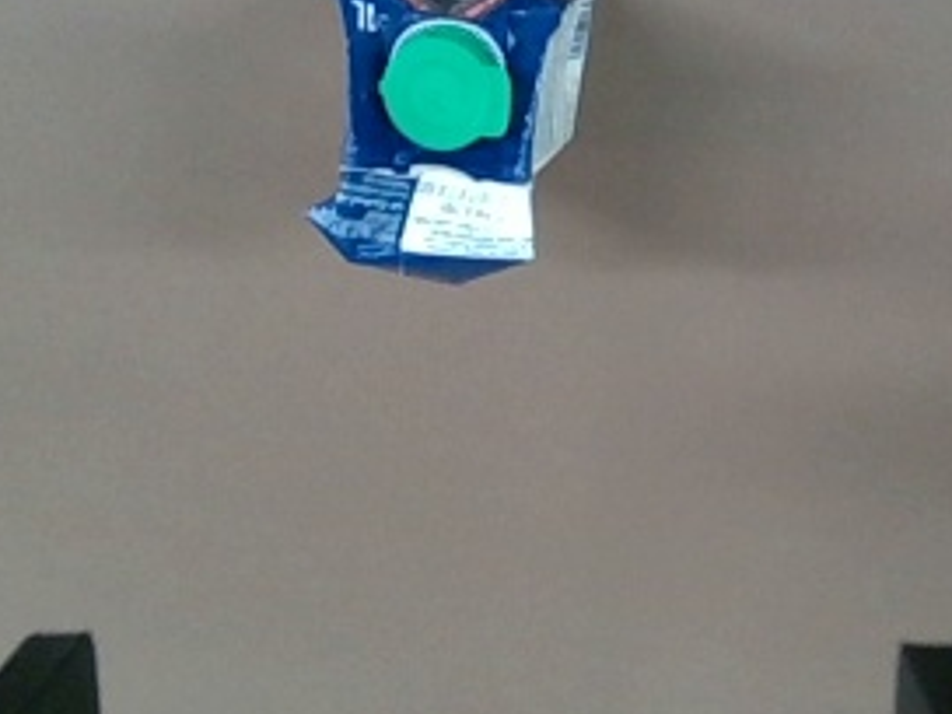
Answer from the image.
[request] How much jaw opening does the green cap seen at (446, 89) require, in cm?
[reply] 3.4 centimeters
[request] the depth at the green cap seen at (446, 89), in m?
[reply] 0.357 meters
